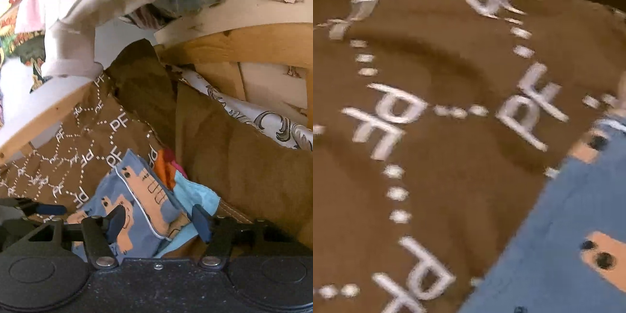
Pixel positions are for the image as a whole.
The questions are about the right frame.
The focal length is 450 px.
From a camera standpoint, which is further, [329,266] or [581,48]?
[581,48]

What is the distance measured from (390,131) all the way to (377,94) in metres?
0.020

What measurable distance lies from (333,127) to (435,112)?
0.043 meters

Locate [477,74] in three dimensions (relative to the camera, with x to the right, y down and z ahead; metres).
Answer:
(0.004, -0.036, 0.191)

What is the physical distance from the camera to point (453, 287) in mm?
168

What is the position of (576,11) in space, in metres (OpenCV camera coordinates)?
(0.052, -0.072, 0.207)

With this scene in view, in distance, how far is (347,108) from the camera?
0.605ft

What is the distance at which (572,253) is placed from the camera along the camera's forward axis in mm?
163

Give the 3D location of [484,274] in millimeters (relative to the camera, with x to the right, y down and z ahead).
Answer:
(6, 47, 174)

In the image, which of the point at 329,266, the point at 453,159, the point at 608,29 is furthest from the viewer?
the point at 608,29

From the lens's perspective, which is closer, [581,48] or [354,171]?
[354,171]

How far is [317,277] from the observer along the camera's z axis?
15.9 cm

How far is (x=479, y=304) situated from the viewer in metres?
0.162

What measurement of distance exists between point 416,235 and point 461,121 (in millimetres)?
53

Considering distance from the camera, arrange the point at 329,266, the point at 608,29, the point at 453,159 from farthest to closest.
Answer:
the point at 608,29 > the point at 453,159 > the point at 329,266

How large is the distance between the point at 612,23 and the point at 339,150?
0.462 ft

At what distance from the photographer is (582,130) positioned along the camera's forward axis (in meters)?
0.199

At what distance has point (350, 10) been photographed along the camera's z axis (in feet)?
0.693

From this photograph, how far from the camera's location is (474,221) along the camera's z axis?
17.8cm

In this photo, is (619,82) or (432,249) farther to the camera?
(619,82)

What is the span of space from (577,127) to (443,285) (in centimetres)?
9.2

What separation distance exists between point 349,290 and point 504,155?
0.279 ft

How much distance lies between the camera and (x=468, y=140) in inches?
7.41
